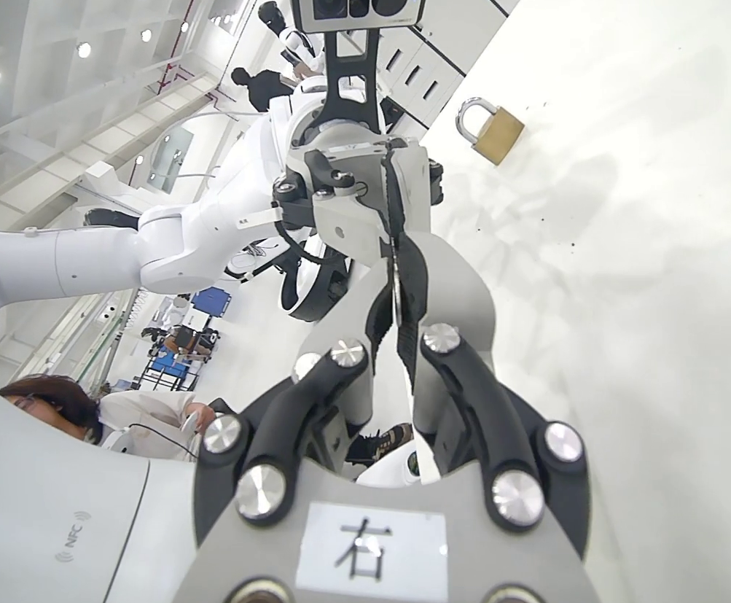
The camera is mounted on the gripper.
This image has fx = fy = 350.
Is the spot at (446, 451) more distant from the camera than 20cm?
No.
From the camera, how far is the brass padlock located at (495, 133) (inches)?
About 11.8in.
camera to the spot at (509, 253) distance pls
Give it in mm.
About 262mm.
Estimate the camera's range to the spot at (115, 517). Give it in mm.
About 321mm.
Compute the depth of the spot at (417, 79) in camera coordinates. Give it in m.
About 1.755m.
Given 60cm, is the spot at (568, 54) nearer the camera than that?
Yes.
